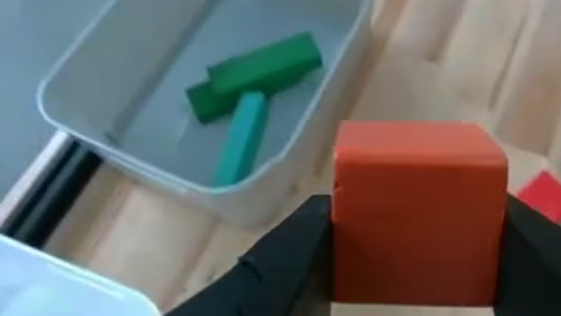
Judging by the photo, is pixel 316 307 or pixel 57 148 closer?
pixel 316 307

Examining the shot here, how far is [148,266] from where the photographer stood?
1.112ft

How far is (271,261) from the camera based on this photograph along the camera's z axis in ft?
0.249

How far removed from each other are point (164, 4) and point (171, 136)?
0.091m

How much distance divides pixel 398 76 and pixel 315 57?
0.211ft

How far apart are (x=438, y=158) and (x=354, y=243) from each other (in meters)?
0.021

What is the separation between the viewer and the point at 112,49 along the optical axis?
34.4 centimetres

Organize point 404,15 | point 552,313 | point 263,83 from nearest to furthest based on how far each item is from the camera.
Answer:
point 552,313
point 263,83
point 404,15

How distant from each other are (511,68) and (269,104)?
176 millimetres

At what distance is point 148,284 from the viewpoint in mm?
334

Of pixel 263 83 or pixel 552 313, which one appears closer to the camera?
pixel 552 313

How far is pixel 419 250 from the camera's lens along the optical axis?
3.63 inches

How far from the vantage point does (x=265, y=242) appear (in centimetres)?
8.3

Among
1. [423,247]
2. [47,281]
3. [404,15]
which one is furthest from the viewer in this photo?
[404,15]

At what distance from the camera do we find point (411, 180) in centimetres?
8.9

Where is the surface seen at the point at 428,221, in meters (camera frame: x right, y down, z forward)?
(0.026, 0.011, 0.090)

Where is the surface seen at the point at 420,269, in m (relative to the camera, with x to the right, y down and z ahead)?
(0.025, 0.020, 0.093)

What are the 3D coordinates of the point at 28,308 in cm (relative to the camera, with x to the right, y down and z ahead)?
(-14.5, 8.7, 33.6)

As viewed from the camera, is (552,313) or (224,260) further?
(224,260)

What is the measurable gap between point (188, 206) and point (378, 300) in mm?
267

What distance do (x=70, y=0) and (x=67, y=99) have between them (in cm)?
161.7

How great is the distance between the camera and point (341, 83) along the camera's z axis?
35.2cm

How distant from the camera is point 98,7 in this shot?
1744mm
